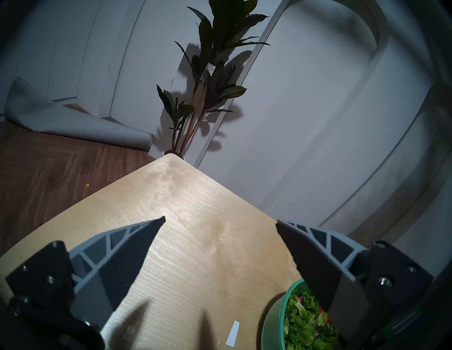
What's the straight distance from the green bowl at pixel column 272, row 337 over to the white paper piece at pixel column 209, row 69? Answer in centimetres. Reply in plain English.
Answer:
In the real scene, the green bowl at pixel column 272, row 337 and the white paper piece at pixel column 209, row 69 are separated by 133.9 cm, point to point.
